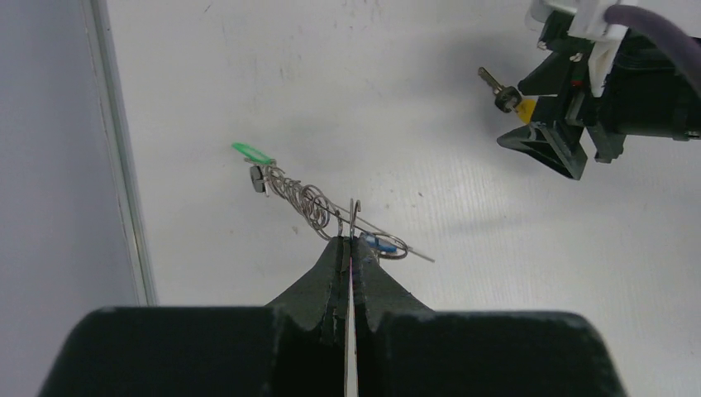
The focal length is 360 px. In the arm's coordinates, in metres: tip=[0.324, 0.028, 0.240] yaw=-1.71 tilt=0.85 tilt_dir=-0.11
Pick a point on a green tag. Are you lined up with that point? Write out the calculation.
Green tag: at (254, 155)
Going straight down, the gripper lands at: (362, 212)
Gap right in the picture: about -0.113 m
Gap up in the picture: about 0.060 m
Picture right, in the arm's axes = (cos(yaw), sin(yaw)) = (cos(-1.71), sin(-1.71)) = (-0.139, -0.990)
Picture up, in the arm's axes = (-sin(yaw), cos(yaw)) = (0.990, -0.139)
Move = gap right * picture right + gap up * picture up = -0.113 * (-0.139, -0.990) + 0.060 * (0.990, -0.139) = (0.075, 0.104) m
New position = tip + move = (0.324, 0.028) + (0.075, 0.104) = (0.399, 0.132) m
Distance to move = sqrt(0.075^2 + 0.104^2) = 0.128 m
Lined up (within 0.02 m)? 0.128 >= 0.02, so no
